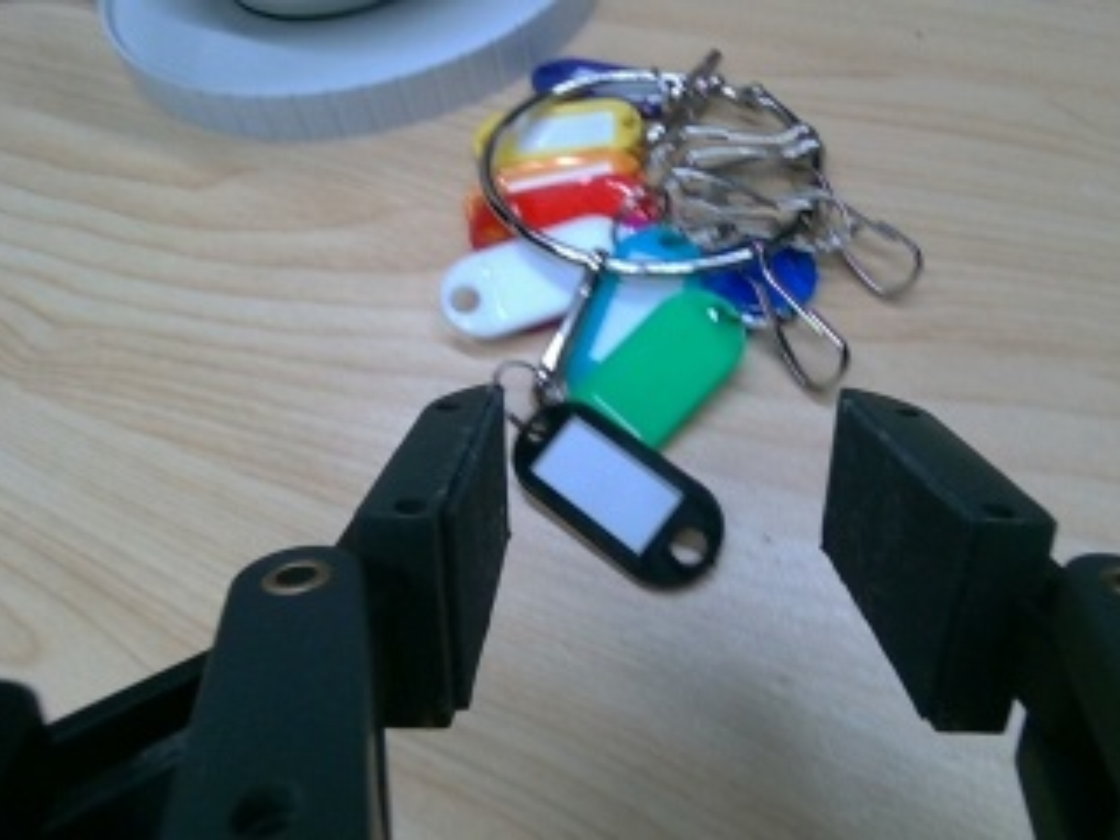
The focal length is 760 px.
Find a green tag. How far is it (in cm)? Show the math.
Location: (673, 358)
Edge pixels: (634, 334), (703, 404)
Span in the image = √((703 - 634)² + (404 - 334)²) = 98 px
Real span ≈ 2.1 cm
Depth = focal length · real span / span in the image = 760 · 2.1 / 98 = 16.3 cm
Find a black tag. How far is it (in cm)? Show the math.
Location: (638, 509)
Edge pixels: (525, 425), (713, 566)
Span in the image = √((713 - 525)² + (566 - 425)²) = 235 px
Real span ≈ 4.7 cm
Depth = focal length · real span / span in the image = 760 · 4.7 / 235 = 15.2 cm
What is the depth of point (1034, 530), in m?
0.072
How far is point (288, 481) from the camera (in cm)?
16.2
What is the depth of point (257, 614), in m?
0.065
